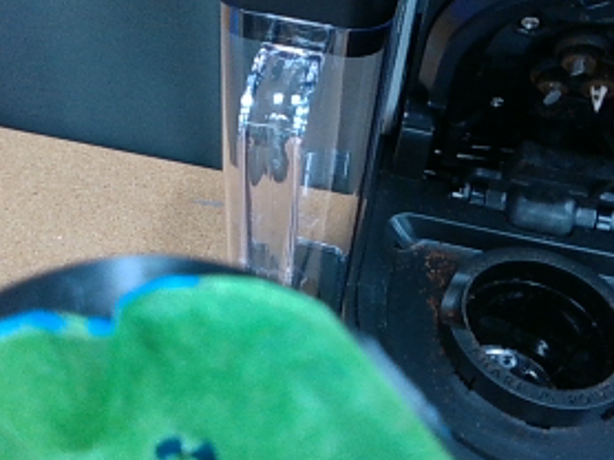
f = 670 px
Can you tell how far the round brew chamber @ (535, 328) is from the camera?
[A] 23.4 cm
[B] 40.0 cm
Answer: [A] 23.4 cm
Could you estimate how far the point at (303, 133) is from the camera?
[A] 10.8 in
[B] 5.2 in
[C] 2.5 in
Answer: [A] 10.8 in
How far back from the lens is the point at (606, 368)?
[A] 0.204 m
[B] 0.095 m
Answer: [A] 0.204 m
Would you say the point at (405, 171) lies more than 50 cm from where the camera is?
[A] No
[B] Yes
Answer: [A] No
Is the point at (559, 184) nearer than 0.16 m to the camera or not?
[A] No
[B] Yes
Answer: [A] No
